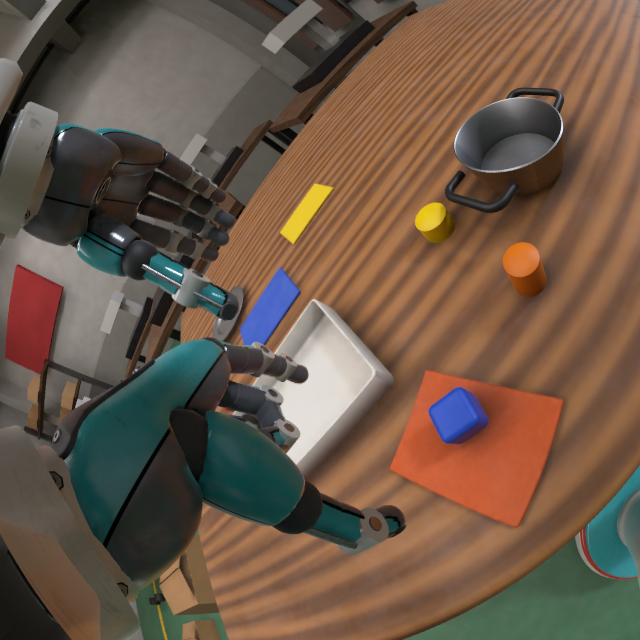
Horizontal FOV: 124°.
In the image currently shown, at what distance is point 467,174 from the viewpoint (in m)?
0.30

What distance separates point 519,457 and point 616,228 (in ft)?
0.68

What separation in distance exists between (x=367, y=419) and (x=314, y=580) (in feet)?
0.67

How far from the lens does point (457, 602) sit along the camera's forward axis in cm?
14.0

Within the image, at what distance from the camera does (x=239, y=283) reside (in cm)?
73.4

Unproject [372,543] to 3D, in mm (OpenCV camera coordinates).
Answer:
(14, 58, 61)

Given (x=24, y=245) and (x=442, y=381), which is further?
(x=24, y=245)

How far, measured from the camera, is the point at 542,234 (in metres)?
0.21

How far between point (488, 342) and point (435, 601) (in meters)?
0.23

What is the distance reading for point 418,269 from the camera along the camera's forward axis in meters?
0.32

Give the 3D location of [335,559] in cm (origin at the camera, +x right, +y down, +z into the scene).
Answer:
(1.6, 25.1, 23.9)

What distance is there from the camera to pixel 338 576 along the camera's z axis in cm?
22.6

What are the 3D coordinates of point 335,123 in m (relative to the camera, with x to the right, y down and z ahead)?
(0.044, -0.563, 0.720)

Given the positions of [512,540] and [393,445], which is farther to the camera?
[393,445]

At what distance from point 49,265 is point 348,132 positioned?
5140mm

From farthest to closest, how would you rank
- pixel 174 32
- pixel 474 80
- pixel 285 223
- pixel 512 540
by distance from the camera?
1. pixel 174 32
2. pixel 285 223
3. pixel 474 80
4. pixel 512 540

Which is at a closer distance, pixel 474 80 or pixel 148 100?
pixel 474 80

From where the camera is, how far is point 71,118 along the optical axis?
2.43m

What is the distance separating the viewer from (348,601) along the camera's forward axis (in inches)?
7.96

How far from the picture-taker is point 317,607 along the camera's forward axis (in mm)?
219

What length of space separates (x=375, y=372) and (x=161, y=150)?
0.24m

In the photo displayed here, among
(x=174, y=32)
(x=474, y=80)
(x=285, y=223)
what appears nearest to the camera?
(x=474, y=80)

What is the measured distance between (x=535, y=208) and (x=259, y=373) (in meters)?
0.29
